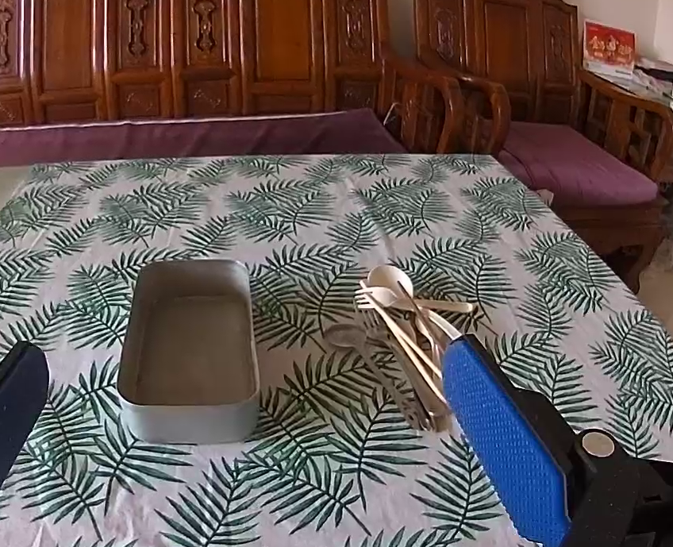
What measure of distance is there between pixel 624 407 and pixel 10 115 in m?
1.762

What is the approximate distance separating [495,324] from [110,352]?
0.439 meters

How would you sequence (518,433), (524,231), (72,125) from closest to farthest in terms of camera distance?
(518,433) < (524,231) < (72,125)

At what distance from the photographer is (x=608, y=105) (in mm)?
1478

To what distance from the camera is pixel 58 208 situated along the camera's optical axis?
2.273 ft

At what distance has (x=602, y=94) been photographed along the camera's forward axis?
59.19 inches

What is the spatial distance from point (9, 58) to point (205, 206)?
1.153 meters

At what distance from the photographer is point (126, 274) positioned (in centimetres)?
58.2

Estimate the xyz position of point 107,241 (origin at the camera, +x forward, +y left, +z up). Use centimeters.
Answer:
(63.6, 32.2, 4.0)

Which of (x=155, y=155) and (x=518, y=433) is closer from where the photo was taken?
(x=518, y=433)

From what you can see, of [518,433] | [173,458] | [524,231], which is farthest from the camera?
[524,231]

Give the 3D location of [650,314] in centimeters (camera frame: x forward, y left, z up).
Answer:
(59.8, -45.6, -7.5)

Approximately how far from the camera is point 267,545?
331 mm

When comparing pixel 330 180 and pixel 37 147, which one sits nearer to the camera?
pixel 330 180

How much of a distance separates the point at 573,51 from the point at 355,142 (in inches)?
41.14

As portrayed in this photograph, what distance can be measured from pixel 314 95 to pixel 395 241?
0.956 metres

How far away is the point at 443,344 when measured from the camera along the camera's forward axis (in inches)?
20.28

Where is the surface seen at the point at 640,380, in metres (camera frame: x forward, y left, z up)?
(0.496, -0.368, -0.138)

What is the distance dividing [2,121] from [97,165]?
856 millimetres

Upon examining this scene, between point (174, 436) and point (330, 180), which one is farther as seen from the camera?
point (330, 180)

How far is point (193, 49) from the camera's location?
53.55 inches

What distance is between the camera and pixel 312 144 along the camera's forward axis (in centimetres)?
127.6

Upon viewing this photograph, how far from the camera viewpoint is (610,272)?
68.2cm
